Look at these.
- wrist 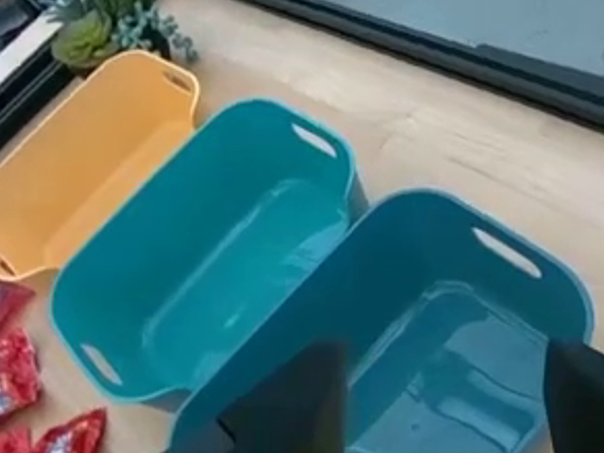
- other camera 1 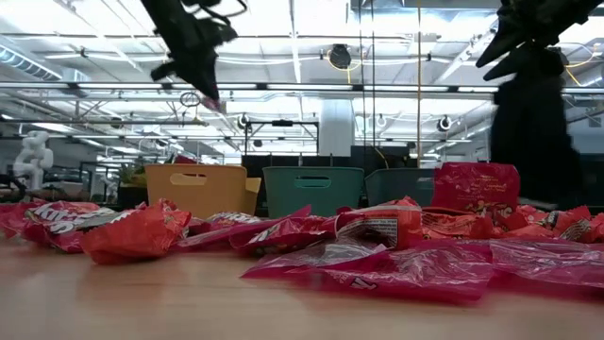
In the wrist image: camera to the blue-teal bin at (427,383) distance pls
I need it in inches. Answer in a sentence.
I'd say 15.0 inches.
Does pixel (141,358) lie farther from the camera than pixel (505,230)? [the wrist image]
yes
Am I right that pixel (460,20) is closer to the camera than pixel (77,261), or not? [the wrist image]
no
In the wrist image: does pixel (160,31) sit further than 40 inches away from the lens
no
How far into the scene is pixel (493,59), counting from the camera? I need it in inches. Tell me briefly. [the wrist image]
About 19.1 inches from the camera.
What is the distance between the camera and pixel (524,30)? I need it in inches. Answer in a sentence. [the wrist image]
Its depth is about 68.1 inches.
